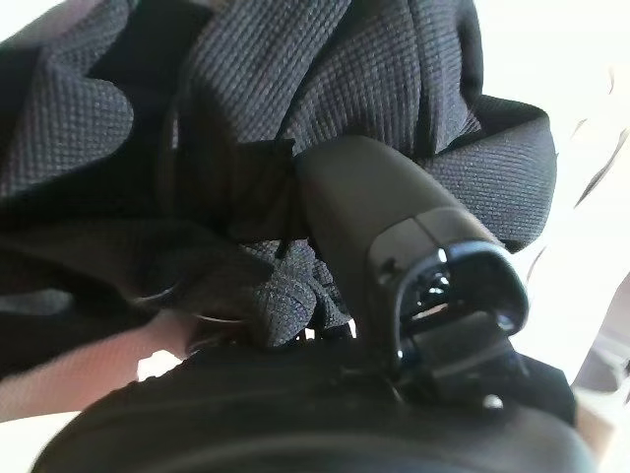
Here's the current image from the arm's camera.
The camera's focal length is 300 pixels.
Measured from the camera, the spot at pixel 324,69 is 7.6 cm away.
Measured from the camera, the spot at pixel 477,385 is 4.7 cm away.
The direct distance between the spot at pixel 324,69 and the spot at pixel 477,385 works out to 7.5 cm.
